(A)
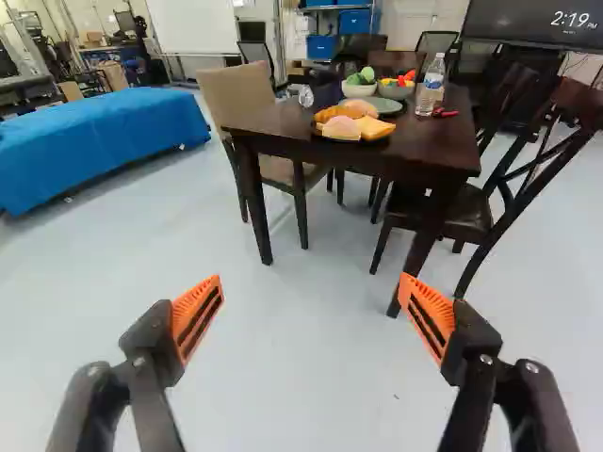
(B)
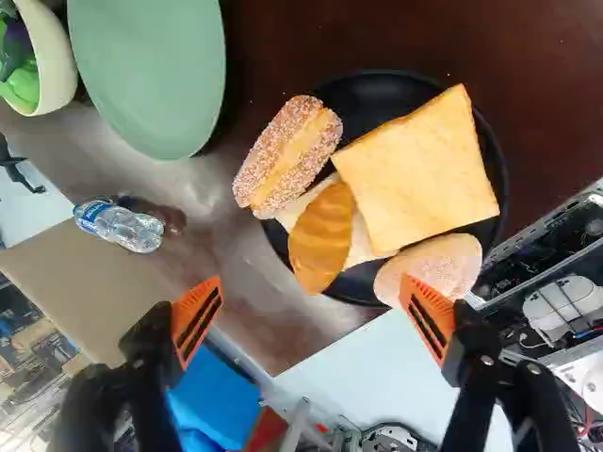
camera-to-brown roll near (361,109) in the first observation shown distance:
69.6cm.
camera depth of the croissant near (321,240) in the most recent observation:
21.8cm.
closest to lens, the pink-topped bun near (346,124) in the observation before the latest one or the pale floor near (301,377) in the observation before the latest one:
The pink-topped bun.
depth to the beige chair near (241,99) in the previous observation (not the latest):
103.9cm.
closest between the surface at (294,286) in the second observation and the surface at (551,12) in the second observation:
The surface at (551,12) in the second observation.
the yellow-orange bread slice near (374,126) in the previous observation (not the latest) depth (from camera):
63.4cm.
